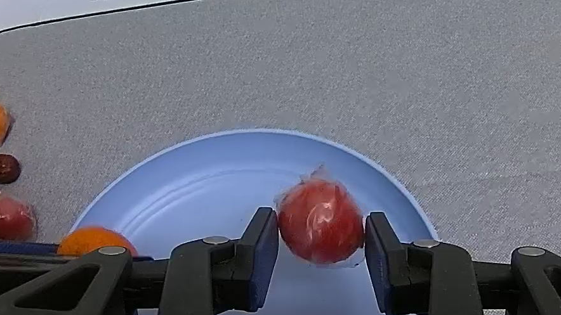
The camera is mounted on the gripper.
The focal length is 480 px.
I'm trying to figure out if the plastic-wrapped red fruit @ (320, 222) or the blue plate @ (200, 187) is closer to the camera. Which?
The plastic-wrapped red fruit

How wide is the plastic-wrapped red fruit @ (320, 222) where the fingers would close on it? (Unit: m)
Approximately 0.025 meters

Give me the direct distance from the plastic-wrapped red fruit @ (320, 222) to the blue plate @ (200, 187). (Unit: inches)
Approximately 5.5 inches

